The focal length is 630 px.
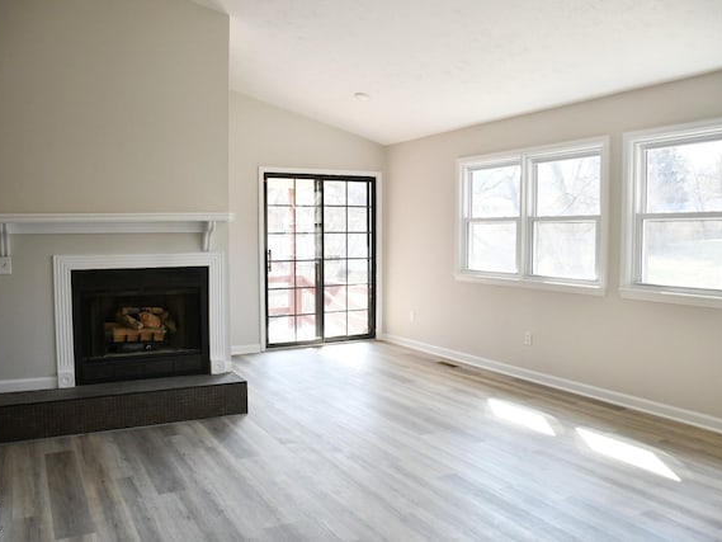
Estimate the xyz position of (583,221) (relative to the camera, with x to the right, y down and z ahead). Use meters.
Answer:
(1.83, -0.41, 5.19)

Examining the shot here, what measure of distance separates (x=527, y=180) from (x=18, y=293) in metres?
4.26

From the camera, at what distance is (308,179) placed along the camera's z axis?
7.10m

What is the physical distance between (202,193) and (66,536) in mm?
2704

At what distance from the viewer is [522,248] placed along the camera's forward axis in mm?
5772

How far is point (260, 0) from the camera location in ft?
14.4

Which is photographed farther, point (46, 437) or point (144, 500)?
point (46, 437)

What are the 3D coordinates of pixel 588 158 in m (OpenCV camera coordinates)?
(1.87, -0.93, 5.18)

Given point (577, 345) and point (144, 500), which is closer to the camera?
point (144, 500)

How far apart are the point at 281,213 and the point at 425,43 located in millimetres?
2937

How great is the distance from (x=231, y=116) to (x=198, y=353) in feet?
9.39

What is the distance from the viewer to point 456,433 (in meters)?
4.23

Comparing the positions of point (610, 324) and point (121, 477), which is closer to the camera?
point (121, 477)

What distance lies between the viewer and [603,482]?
3423 millimetres

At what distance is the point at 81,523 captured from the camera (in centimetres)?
295

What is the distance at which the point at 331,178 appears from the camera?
7217 millimetres

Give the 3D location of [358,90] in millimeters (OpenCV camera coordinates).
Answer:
(-24, -1688, 5860)

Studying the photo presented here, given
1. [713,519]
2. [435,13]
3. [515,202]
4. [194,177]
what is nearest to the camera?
[713,519]

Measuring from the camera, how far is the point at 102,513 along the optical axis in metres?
3.06

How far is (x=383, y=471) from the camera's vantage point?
3589 mm

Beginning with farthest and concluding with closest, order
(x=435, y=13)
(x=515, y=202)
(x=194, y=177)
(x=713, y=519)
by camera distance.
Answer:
(x=515, y=202) → (x=194, y=177) → (x=435, y=13) → (x=713, y=519)

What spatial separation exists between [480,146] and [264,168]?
7.58 feet

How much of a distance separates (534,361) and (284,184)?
3.28 meters
